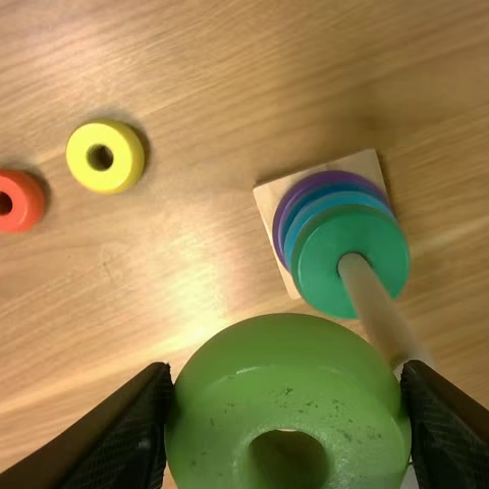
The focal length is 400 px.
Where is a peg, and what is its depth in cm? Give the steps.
Pixel: (372, 295)
Opposite edges: (362, 327), (395, 307)
Apparent size = sqrt((395 - 362)**2 + (327 - 307)**2) = 39 px
Actual size ~ 1.3 cm
Distance from the camera = focal length * actual size / apparent size = 400 * 1.3 / 39 = 13.3 cm
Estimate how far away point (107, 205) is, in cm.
28.2
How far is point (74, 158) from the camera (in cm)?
25.4
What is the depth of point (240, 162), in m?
0.275
